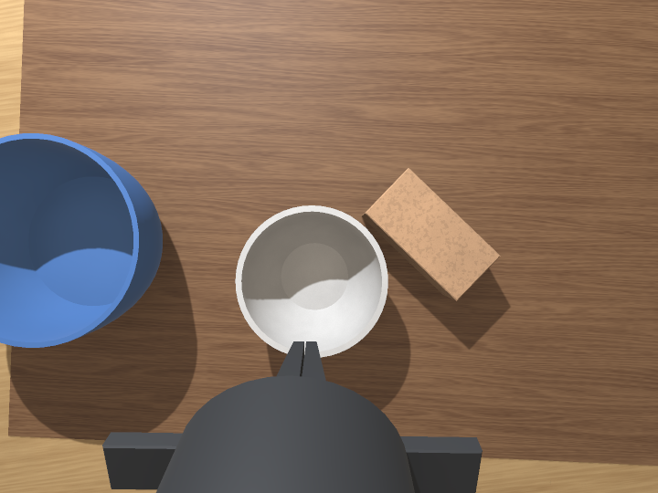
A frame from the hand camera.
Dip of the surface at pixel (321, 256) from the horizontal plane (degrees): 0 deg
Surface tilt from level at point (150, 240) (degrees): 87 deg
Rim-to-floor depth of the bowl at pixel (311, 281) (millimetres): 53 mm
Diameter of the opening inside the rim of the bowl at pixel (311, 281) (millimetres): 106 mm
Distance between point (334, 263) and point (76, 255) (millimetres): 227 mm
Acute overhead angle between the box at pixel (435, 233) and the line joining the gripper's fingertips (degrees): 43 deg
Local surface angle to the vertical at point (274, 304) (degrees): 34 deg
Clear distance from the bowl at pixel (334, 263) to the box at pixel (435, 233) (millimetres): 11 mm
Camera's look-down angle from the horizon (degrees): 89 deg
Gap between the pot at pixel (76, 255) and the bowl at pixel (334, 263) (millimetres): 65 mm
